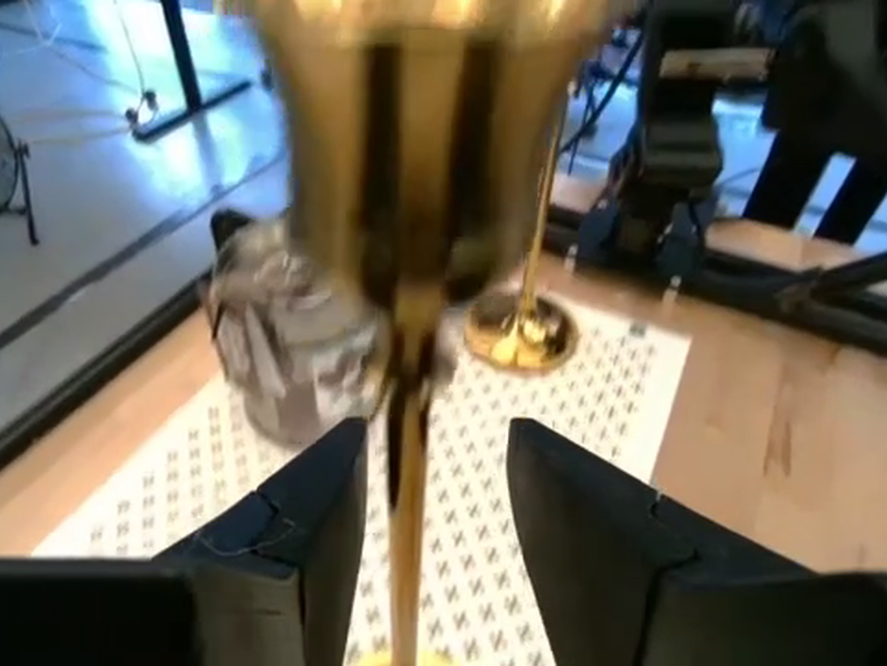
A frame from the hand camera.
how much do we shift the wrist sideways to center the fingers on the gold candle stick holder at pixel 520,330
Right 7.0 centimeters
What forward advance puts the fingertips level with the gold candle stick holder at pixel 520,330?
23.2 centimeters
